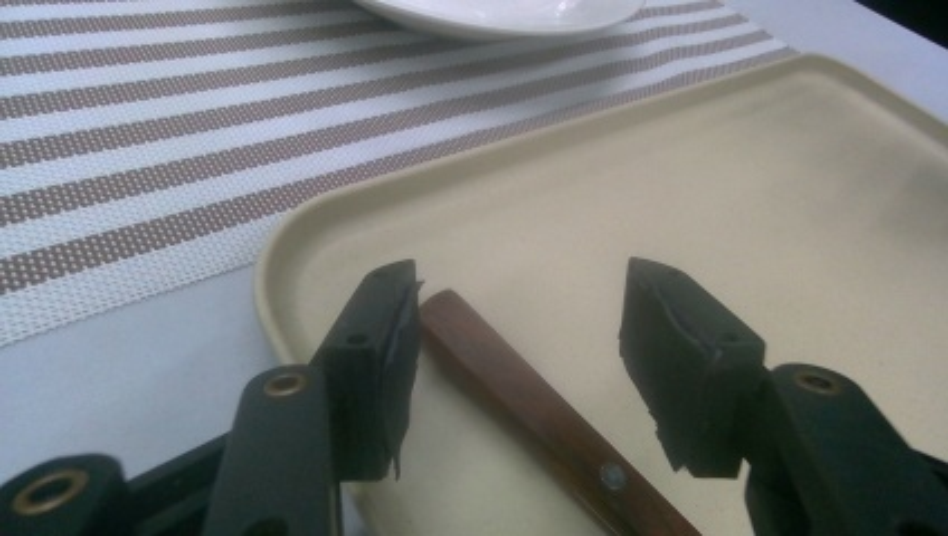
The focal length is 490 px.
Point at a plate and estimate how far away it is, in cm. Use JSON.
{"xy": [495, 27], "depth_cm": 18.2}
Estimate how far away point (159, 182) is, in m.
0.14
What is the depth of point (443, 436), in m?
0.11
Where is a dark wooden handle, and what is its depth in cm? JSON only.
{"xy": [627, 505], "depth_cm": 10.5}
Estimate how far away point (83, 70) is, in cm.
16.5
